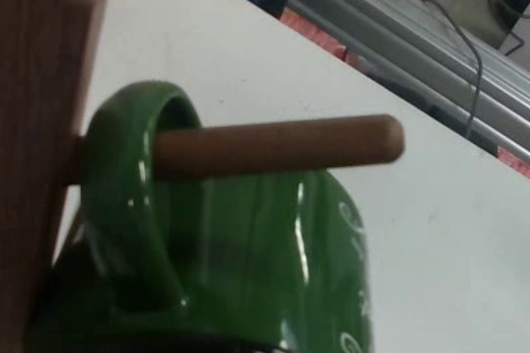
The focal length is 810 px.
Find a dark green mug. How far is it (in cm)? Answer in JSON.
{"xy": [199, 336], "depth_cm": 14.9}
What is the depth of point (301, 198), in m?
0.18
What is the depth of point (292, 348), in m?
0.15
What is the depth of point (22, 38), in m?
0.12
